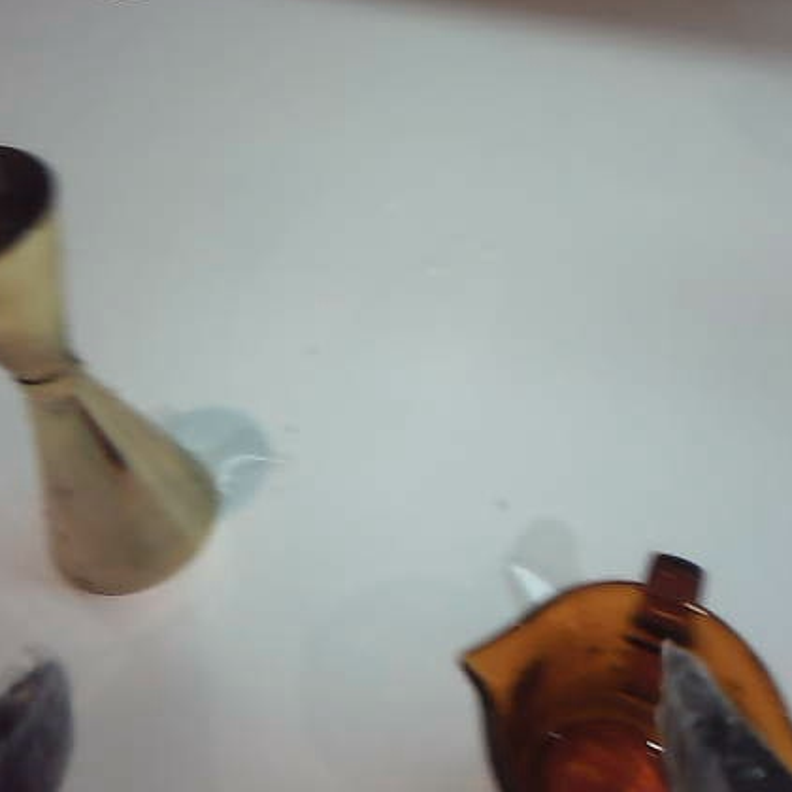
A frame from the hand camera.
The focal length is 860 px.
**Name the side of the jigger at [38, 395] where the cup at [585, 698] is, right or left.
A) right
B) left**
A

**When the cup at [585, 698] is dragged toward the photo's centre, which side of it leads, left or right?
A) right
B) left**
B

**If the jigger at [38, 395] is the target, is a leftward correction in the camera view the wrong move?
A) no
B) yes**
A

